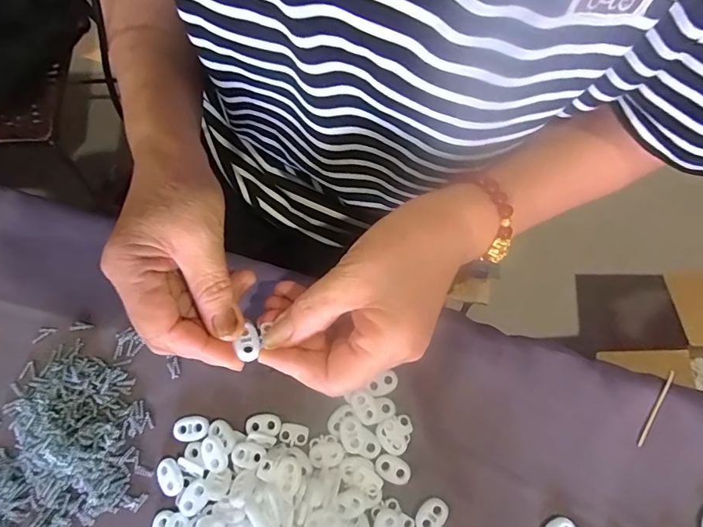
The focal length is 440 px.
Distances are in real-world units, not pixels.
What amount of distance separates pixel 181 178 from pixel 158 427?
0.167 metres

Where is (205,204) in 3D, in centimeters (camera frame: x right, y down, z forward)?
(-8.2, -3.3, 24.3)

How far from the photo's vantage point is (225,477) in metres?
0.274

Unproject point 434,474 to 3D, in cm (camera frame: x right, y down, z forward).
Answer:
(5.2, 13.3, 28.4)

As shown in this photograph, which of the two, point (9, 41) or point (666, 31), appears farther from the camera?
point (9, 41)

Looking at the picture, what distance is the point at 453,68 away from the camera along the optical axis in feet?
0.768

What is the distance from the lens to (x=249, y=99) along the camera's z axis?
0.313 meters

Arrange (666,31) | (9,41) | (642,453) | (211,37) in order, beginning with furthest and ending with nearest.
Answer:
(9,41), (642,453), (211,37), (666,31)

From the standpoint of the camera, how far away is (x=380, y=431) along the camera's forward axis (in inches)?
11.33

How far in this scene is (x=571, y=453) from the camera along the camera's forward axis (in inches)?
11.43

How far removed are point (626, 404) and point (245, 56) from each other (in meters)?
0.333

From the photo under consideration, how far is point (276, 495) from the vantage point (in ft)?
0.857

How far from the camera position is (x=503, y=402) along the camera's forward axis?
29.7 centimetres

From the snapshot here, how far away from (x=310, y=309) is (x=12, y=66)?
0.598m

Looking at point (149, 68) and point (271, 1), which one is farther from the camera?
point (149, 68)

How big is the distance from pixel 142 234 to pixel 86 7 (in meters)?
0.536

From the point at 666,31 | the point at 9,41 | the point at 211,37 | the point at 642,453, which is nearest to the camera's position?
the point at 666,31

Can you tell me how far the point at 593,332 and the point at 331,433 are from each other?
0.684 metres

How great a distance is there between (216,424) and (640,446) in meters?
0.273

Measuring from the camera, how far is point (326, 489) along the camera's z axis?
264 mm

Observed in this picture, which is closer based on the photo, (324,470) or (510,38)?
(510,38)

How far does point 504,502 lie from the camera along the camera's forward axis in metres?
0.282

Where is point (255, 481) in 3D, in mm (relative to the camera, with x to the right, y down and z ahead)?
(-59, 133, 268)
